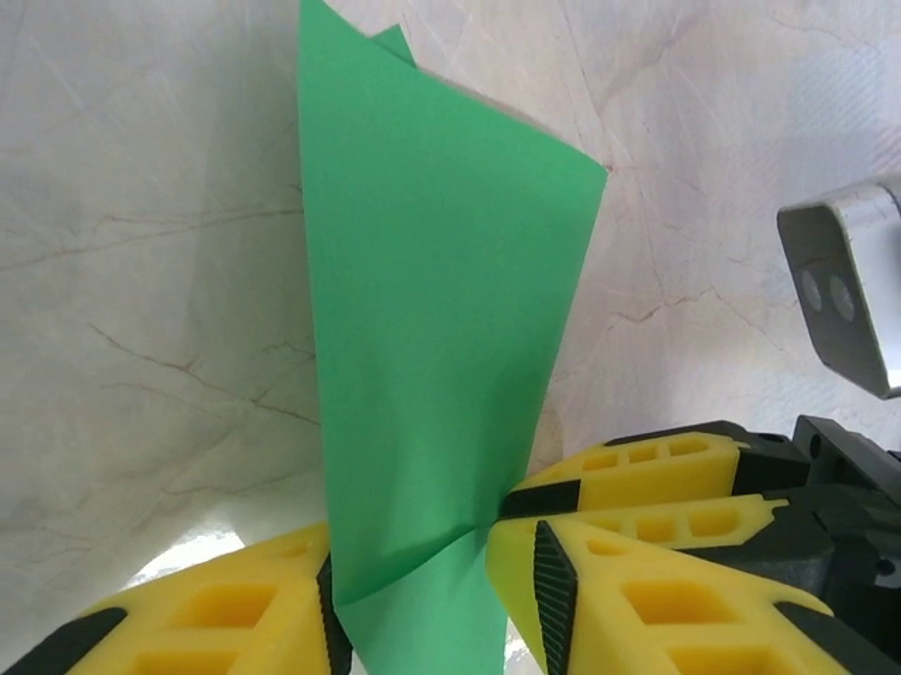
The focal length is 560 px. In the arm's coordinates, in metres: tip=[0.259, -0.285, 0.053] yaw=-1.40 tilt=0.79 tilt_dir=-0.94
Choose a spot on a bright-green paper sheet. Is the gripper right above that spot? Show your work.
Bright-green paper sheet: at (452, 214)
Spot straight below the gripper: (382, 512)
Offset right in the picture ~ 0.029 m
Offset up in the picture ~ 0.058 m
Picture right, in the arm's axes = (cos(yaw), sin(yaw)) = (cos(-1.40), sin(-1.40)) = (0.170, -0.985)
Picture up, in the arm's axes = (-sin(yaw), cos(yaw)) = (0.985, 0.170)
Move = offset right * picture right + offset up * picture up = 0.029 * (0.170, -0.985) + 0.058 * (0.985, 0.170) = (0.062, -0.019) m
Target = tip + move = (0.259, -0.285) + (0.062, -0.019) = (0.321, -0.304) m
Distance to move = sqrt(0.062**2 + (-0.019)**2) = 0.065 m
Lined up (within 0.02 m)? 0.065 >= 0.02, so no
